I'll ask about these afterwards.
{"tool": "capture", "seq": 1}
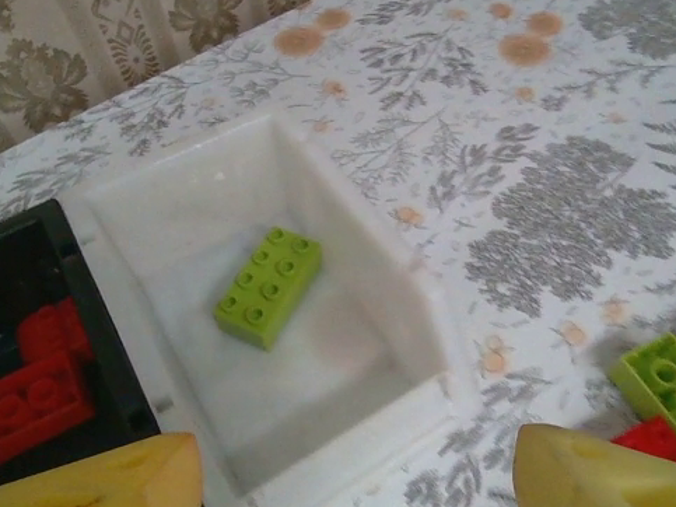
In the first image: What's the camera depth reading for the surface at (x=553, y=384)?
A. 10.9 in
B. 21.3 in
A
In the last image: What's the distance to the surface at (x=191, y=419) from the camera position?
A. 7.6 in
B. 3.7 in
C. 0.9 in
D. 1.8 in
A
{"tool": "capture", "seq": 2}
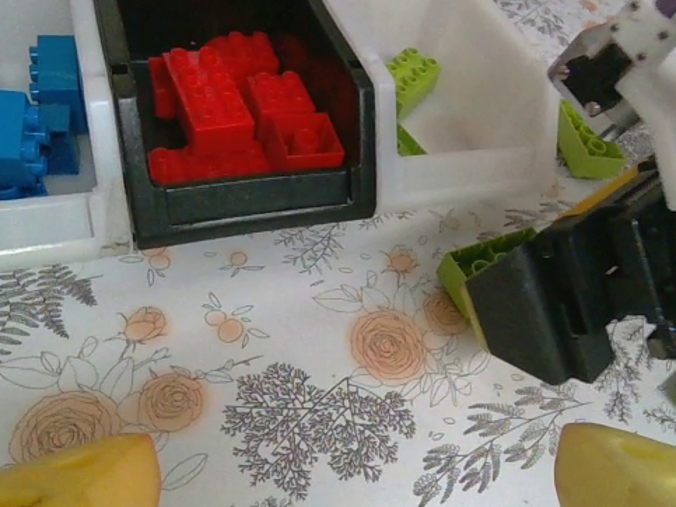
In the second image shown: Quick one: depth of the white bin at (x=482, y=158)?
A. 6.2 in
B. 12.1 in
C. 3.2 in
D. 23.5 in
B
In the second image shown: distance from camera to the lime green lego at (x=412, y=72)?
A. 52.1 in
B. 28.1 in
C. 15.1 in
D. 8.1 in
C
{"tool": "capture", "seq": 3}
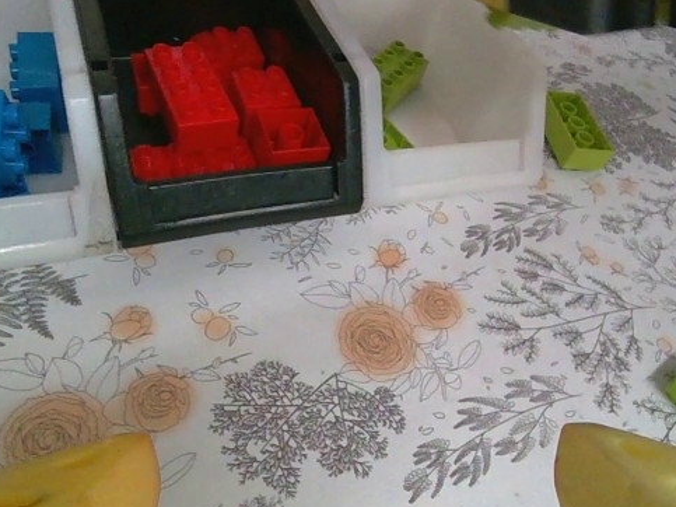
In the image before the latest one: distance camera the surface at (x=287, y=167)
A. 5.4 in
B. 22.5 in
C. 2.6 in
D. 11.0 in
D
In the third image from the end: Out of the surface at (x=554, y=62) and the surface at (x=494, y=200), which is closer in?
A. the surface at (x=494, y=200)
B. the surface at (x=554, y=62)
A
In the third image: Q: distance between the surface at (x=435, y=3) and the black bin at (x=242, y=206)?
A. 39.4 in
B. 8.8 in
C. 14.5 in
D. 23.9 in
B
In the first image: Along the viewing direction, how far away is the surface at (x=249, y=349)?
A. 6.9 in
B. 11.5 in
B
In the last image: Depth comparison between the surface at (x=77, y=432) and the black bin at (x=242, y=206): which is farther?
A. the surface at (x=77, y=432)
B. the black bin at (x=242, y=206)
B
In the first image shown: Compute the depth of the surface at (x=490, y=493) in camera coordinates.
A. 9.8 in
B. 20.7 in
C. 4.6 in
A
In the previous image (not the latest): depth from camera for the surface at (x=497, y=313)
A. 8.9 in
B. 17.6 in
A
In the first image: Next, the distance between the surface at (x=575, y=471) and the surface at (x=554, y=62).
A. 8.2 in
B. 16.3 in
B
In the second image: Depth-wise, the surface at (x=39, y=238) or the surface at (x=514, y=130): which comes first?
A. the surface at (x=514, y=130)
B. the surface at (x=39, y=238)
B
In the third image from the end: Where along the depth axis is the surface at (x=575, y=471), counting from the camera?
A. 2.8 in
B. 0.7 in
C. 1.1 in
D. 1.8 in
A
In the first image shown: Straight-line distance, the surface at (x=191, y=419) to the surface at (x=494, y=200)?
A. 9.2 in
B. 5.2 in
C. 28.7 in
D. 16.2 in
A
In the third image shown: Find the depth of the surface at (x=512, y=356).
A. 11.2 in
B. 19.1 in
A
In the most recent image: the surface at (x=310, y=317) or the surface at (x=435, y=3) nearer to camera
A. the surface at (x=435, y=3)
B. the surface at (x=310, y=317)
B
